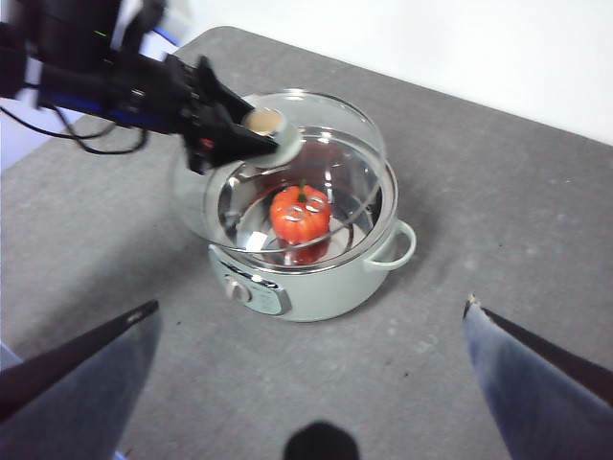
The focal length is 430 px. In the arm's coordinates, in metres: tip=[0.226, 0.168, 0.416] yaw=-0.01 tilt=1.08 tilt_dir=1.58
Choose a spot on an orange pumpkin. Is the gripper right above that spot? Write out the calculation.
Orange pumpkin: pixel (299, 216)
Spot straight below the gripper: below the image
Error right in the image: about -0.026 m
Error up in the image: about 0.294 m
Image right, in the arm's axes = (cos(yaw), sin(yaw)) = (cos(-0.01), sin(-0.01)) = (1.000, -0.010)
Image up, in the arm's axes = (-sin(yaw), cos(yaw)) = (0.010, 1.000)
Move = error right * image right + error up * image up = -0.026 * (1.000, -0.010) + 0.294 * (0.010, 1.000) = (-0.023, 0.294) m
Goal = tip + move = (0.226, 0.168) + (-0.023, 0.294) = (0.203, 0.462) m
Length of the move = sqrt((-0.023)^2 + 0.294^2) = 0.295 m
Lined up (within 0.02 m)? 0.295 >= 0.02, so no
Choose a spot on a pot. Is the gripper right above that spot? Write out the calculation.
Pot: pixel (316, 282)
Spot straight below the gripper: below the image
Error right in the image: about -0.003 m
Error up in the image: about 0.194 m
Image right, in the arm's axes = (cos(yaw), sin(yaw)) = (cos(-0.01), sin(-0.01)) = (1.000, -0.010)
Image up, in the arm's axes = (-sin(yaw), cos(yaw)) = (0.010, 1.000)
Move = error right * image right + error up * image up = -0.003 * (1.000, -0.010) + 0.194 * (0.010, 1.000) = (-0.001, 0.194) m
Goal = tip + move = (0.226, 0.168) + (-0.001, 0.194) = (0.225, 0.362) m
Length of the move = sqrt((-0.001)^2 + 0.194^2) = 0.194 m
Lined up (within 0.02 m)? 0.194 >= 0.02, so no
